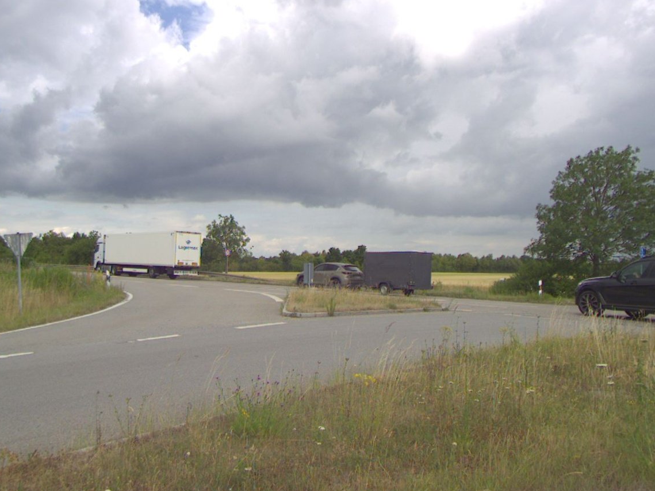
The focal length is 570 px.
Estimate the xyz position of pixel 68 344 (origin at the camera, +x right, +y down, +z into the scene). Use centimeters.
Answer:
(-439, 161, 907)

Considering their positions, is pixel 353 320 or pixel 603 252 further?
pixel 603 252

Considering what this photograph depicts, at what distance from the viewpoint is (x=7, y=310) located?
1339 cm

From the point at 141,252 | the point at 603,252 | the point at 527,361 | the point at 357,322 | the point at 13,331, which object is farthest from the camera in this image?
the point at 141,252

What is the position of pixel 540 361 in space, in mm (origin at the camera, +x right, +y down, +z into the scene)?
(2519, 1354, 7280)

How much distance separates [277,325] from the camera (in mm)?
12001

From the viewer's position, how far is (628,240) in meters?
34.2

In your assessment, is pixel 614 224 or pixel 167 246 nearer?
pixel 614 224

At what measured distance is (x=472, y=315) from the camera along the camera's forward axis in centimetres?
1514

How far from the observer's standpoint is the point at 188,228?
45.6m

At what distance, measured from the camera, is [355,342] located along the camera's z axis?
9.95 metres

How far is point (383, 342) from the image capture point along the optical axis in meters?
10.1

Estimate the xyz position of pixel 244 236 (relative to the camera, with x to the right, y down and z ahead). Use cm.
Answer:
(-872, -86, 5795)

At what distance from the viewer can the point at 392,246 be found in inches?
1197

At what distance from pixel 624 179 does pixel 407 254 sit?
42.6ft

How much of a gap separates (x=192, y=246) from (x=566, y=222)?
2722 centimetres

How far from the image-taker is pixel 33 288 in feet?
56.6

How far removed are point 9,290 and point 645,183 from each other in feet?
111

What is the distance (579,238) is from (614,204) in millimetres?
7144

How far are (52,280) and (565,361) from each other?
18.0 m

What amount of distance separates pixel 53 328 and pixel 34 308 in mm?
4574

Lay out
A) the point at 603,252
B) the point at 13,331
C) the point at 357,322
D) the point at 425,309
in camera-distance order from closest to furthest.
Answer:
the point at 13,331, the point at 357,322, the point at 425,309, the point at 603,252

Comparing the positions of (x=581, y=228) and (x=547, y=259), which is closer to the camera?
(x=581, y=228)
